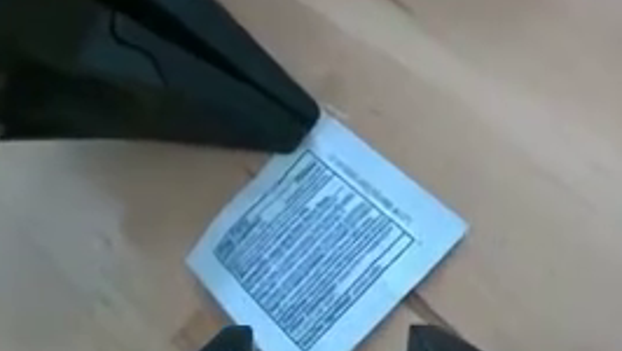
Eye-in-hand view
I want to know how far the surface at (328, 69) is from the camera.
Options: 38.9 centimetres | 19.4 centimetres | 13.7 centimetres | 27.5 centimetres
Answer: 19.4 centimetres
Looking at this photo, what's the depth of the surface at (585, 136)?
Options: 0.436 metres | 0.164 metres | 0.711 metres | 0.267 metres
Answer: 0.164 metres
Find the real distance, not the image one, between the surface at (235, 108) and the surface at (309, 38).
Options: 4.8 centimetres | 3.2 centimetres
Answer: 3.2 centimetres
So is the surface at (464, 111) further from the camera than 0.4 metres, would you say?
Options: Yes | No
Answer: No
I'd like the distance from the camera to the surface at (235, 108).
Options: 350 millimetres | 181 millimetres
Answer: 181 millimetres
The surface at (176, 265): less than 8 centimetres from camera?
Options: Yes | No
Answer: No
